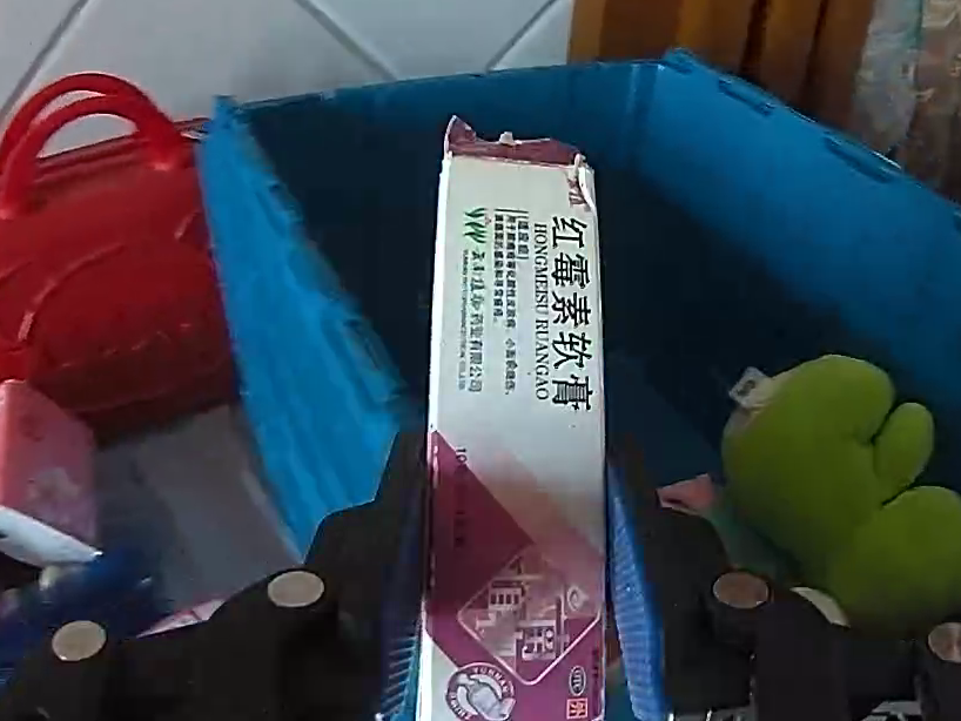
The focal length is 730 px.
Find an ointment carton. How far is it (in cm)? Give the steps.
Position in the image: (519, 415)
Edge pixels: (428, 463), (604, 459)
Size in the image = √((604 - 428)² + (463 - 459)²) = 176 px
True size ≈ 2.7 cm
Distance = focal length × true size / size in the image = 730 × 2.7 / 176 = 11.2 cm
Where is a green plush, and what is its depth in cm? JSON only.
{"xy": [854, 497], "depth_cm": 38.4}
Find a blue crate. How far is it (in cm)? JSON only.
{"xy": [925, 227], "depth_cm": 41.6}
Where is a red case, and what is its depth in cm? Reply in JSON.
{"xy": [79, 274], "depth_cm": 46.1}
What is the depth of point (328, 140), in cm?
48.8
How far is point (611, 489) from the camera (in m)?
0.105
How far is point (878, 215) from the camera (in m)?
0.447
